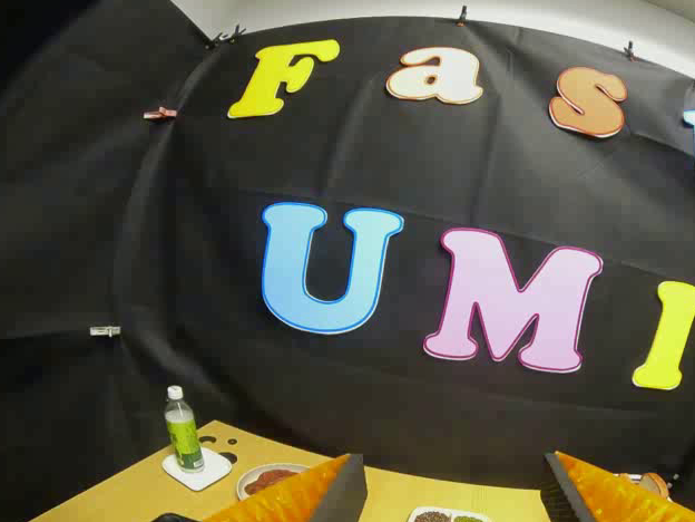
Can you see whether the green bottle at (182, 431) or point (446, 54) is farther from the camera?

Point (446, 54).

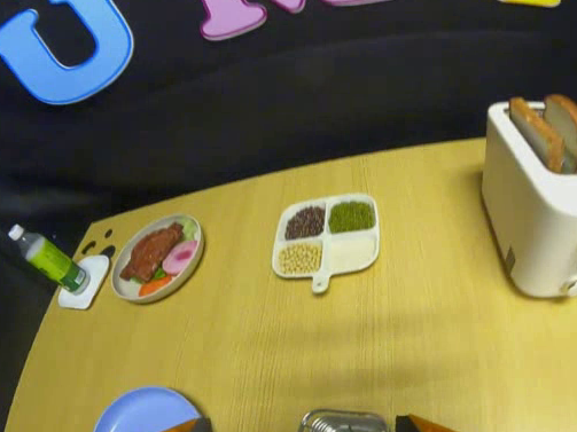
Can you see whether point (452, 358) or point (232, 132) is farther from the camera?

Point (232, 132).

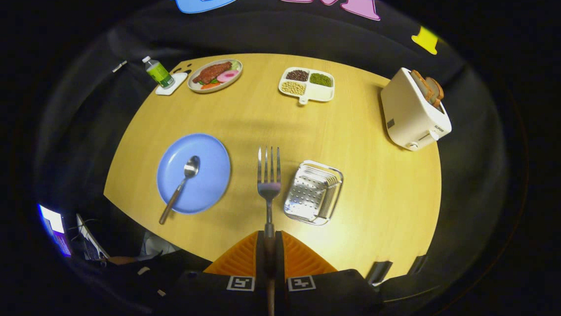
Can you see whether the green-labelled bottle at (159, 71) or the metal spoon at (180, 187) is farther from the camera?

The green-labelled bottle.

